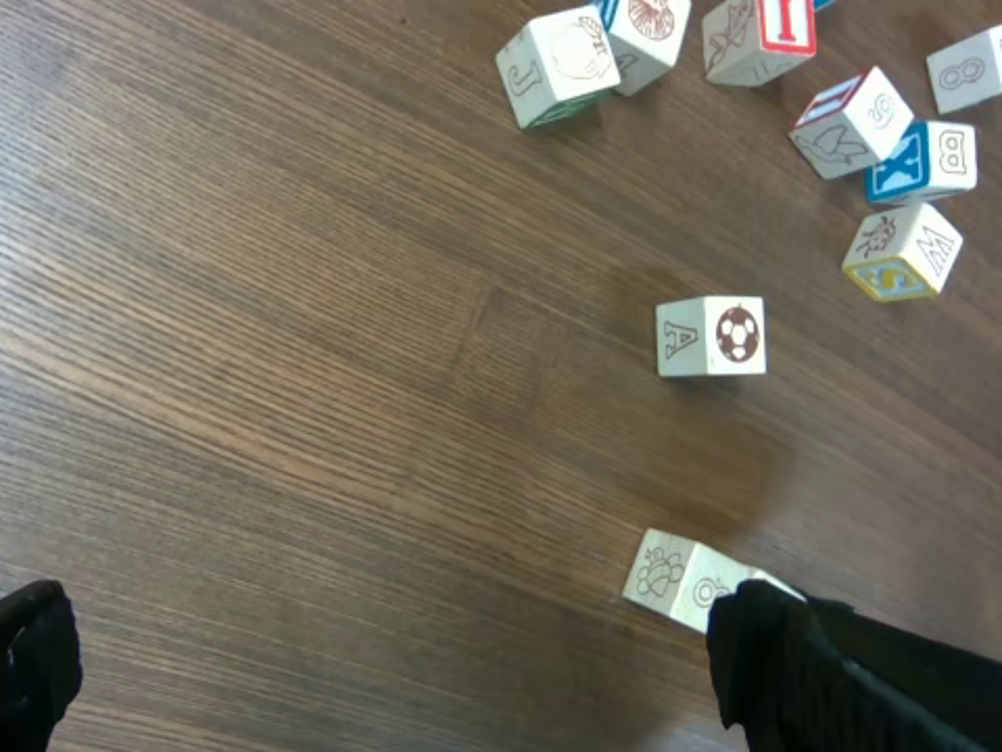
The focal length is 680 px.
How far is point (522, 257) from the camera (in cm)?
26.7
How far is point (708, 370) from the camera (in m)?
0.26
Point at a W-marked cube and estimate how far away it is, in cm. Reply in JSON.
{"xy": [907, 243], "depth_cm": 29.5}
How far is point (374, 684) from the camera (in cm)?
24.3
